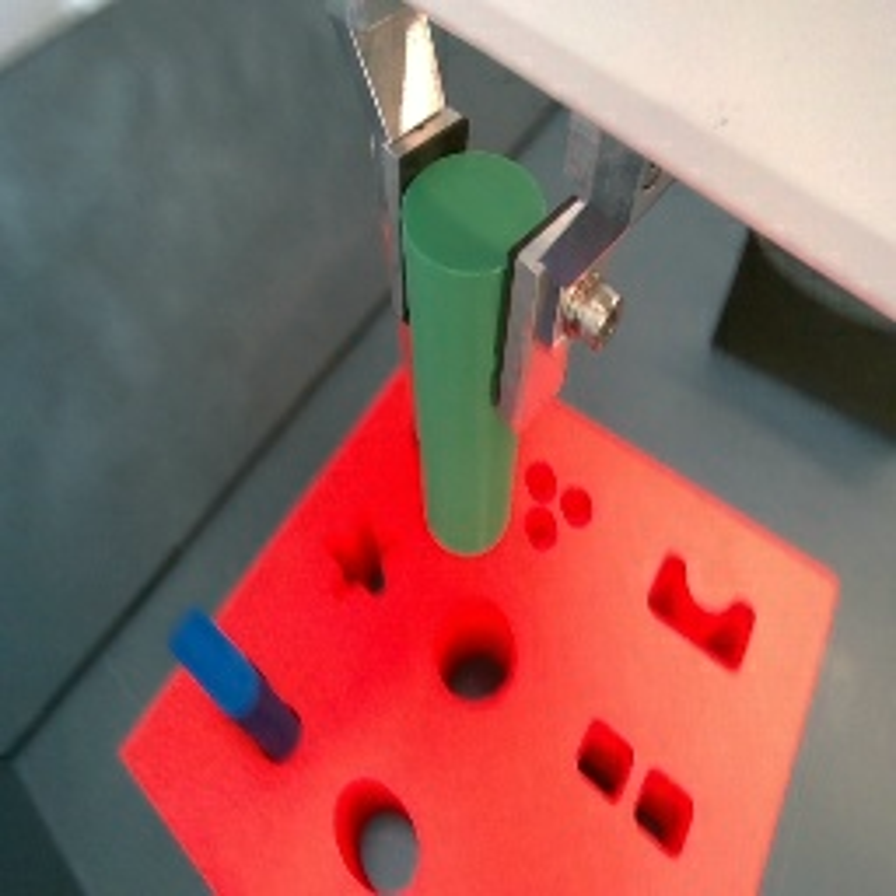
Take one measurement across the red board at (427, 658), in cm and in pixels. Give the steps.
Real size ≈ 24.7 cm
Opposite edges: (229, 604), (793, 758)
Size in pixels = √((793 − 229)² + (758 − 604)²) = 585 px
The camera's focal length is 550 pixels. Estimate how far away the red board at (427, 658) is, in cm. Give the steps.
Distance = focal length × real size ÷ size in pixels = 550 × 24.7 ÷ 585 = 23.2 cm
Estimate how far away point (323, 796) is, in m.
0.22
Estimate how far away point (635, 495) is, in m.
0.27
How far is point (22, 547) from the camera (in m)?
0.29
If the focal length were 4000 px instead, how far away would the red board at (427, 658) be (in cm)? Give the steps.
Distance = focal length × real size ÷ size in pixels = 4000 × 24.7 ÷ 585 = 168.9 cm
